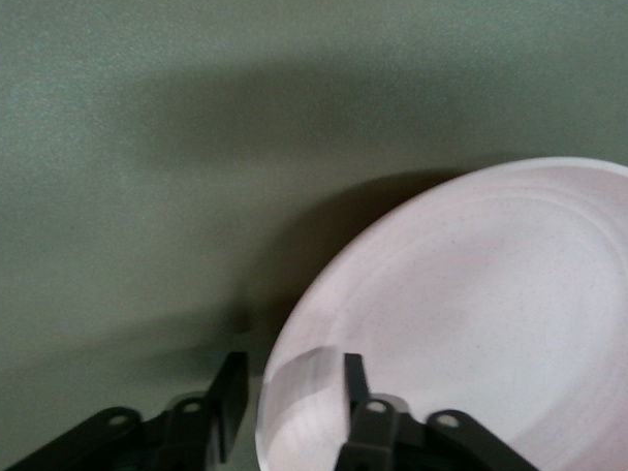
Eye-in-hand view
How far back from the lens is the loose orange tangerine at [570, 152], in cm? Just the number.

not found

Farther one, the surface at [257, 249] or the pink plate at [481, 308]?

pink plate at [481, 308]

